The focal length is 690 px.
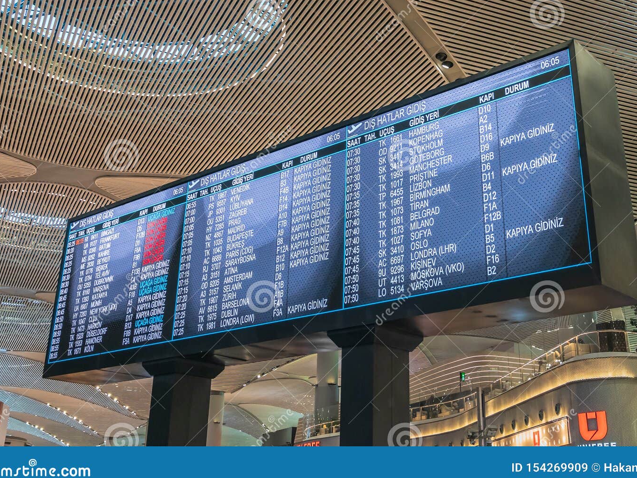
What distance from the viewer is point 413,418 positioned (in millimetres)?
22198

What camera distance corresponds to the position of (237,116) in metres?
12.0

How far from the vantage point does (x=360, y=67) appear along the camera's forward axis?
10.5 meters

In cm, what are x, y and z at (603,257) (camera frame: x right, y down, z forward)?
(188, 12, 450)

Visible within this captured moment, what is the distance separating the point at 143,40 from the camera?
33.9 ft

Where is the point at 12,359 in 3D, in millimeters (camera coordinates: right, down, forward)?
(-12933, 5076, 29402)

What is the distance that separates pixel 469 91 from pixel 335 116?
242 inches

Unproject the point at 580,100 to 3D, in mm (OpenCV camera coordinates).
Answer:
(1902, -1007, 4954)

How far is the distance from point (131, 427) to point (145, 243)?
3268 cm

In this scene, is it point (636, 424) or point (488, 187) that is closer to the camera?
point (488, 187)

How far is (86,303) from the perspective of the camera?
26.1 ft

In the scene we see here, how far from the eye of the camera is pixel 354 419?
17.6 ft

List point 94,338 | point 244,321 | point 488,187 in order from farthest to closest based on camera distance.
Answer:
point 94,338 → point 244,321 → point 488,187

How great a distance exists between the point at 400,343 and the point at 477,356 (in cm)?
1777

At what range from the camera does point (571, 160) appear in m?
4.83

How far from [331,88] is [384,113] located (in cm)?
500

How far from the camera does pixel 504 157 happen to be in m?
5.26

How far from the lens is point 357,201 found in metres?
6.04

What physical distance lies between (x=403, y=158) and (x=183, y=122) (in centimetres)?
723

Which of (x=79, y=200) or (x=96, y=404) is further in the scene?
(x=96, y=404)

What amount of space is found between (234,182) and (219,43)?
3890 millimetres

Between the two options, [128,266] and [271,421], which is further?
[271,421]

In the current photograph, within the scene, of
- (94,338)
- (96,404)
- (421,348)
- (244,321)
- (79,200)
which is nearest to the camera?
(244,321)
